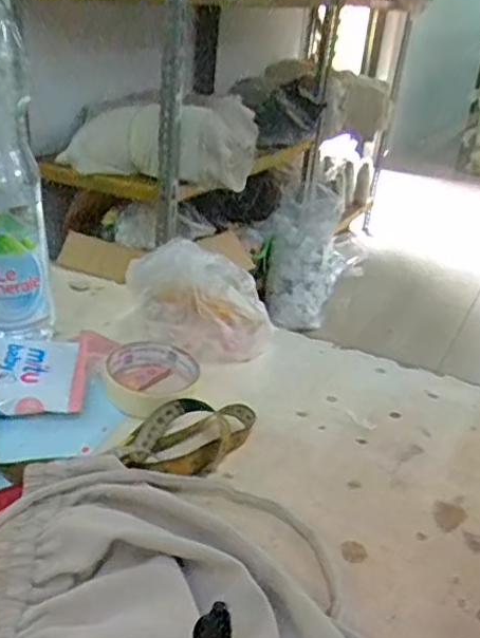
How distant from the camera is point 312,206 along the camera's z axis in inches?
99.05

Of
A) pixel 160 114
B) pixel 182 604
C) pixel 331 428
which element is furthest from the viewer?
pixel 160 114

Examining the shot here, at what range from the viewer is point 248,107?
215.5 centimetres

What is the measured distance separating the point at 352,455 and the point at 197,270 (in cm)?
21.3

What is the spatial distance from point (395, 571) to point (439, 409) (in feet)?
0.664

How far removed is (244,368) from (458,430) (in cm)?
19.7

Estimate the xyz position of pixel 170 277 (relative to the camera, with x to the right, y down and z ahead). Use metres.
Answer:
(-0.064, -0.038, 0.593)

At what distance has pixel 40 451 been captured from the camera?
1.553 feet

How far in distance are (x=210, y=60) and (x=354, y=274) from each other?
100.2 cm

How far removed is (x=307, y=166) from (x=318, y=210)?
0.175m

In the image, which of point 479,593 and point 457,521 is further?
point 457,521

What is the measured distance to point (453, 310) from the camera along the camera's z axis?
2380 millimetres

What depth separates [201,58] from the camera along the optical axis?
2.541 metres

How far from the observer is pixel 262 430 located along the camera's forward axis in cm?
52.3

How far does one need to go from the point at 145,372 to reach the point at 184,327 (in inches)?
2.41

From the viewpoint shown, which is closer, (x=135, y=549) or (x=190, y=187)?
(x=135, y=549)

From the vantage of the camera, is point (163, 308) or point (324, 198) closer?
point (163, 308)

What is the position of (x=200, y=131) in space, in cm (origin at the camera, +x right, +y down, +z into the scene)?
(-10.2, -46.7, 166.4)

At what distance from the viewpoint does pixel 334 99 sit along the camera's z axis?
2.607 meters

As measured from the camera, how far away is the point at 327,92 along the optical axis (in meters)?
2.535

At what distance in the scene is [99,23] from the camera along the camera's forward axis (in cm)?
162.6

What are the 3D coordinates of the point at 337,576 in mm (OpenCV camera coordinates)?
(62, 162, 388)

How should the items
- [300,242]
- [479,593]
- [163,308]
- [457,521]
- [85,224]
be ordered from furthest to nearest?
[300,242], [85,224], [163,308], [457,521], [479,593]
